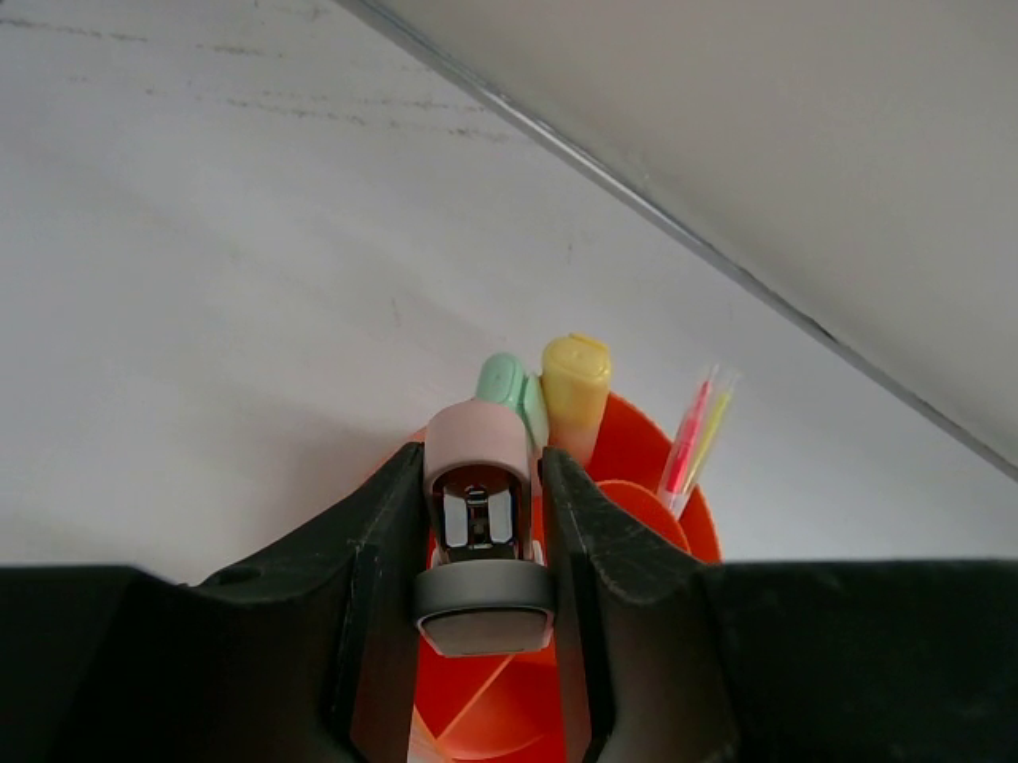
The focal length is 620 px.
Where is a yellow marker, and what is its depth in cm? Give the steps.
Position in the image: (575, 361)
Edge pixels: (544, 399), (606, 399)
Span in pixels = 606 - 544 = 62 px
Real span ~ 2.1 cm
Depth = focal length * real span / span in pixels = 620 * 2.1 / 62 = 21.0 cm
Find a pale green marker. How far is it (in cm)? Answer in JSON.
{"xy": [506, 385], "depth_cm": 20.0}
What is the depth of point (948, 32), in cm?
32.4
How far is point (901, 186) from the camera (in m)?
0.41
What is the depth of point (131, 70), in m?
0.28
